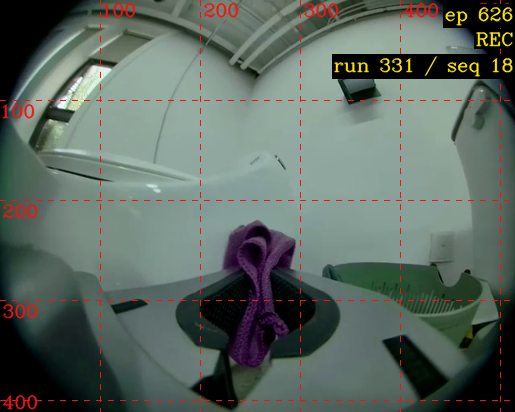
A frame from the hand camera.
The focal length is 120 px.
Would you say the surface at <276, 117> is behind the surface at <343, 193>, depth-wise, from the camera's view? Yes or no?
Yes
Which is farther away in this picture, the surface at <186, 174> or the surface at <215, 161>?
The surface at <215, 161>
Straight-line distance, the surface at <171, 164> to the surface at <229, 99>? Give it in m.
1.037 m
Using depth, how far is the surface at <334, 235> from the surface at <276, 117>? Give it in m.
0.920 m
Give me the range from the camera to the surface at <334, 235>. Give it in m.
0.425 m
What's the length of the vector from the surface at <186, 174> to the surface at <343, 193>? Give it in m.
1.027 m
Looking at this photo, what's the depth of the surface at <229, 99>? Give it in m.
1.135 m
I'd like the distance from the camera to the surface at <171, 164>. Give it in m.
0.784 m
